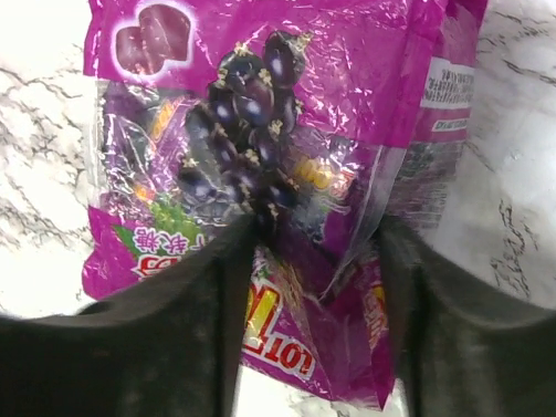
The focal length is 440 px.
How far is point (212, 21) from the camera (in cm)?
12.7
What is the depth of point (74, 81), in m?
0.249
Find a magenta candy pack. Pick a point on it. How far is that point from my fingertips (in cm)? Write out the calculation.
Where the fingertips would meet: pixel (318, 222), depth ≈ 14.9 cm
Magenta candy pack: pixel (278, 55), depth ≈ 11.9 cm
Ahead = object depth − fingertip depth = 11.9 − 14.9 = -3.0 cm
Right of the fingertips ≈ -1.0 cm
Down from the fingertips ≈ -4.9 cm
Total distance = √(ahead² + right² + down²) = √((-3.0)² + (-1.0)² + (-4.9)²) = 5.8 cm
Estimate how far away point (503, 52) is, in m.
0.158
